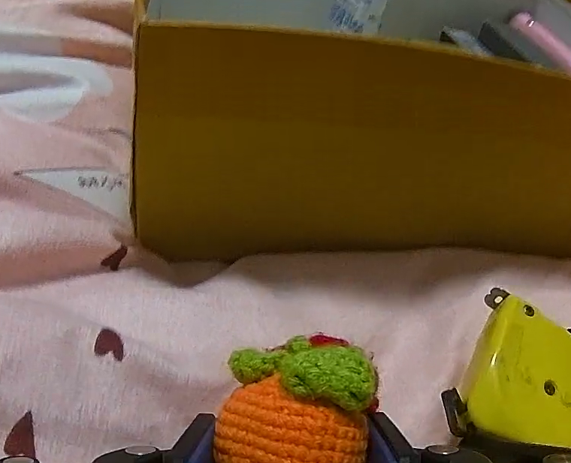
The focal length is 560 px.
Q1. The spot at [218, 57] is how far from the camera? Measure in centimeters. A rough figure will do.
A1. ~19 cm

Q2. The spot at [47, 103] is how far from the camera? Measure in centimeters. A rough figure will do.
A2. ~27 cm

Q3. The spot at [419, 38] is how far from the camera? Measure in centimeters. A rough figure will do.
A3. ~41 cm

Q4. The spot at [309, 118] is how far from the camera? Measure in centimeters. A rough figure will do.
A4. ~21 cm

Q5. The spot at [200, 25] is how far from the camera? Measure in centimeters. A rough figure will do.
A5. ~18 cm

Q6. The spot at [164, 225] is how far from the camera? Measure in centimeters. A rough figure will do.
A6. ~24 cm

